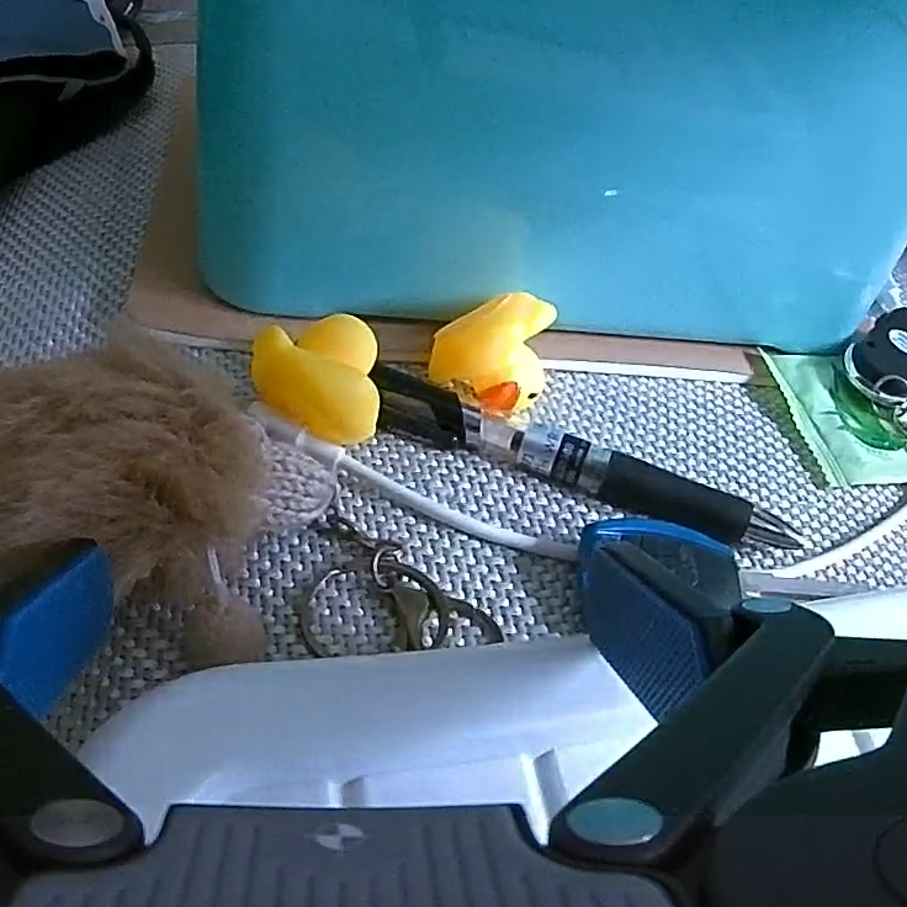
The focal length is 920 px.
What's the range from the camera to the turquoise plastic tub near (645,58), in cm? 20.5 centimetres
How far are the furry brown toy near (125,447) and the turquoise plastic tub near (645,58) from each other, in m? 0.147 metres
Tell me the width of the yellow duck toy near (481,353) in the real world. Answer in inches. 1.1 inches
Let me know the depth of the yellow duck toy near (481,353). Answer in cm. 22.8 centimetres
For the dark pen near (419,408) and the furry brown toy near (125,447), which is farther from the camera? the dark pen
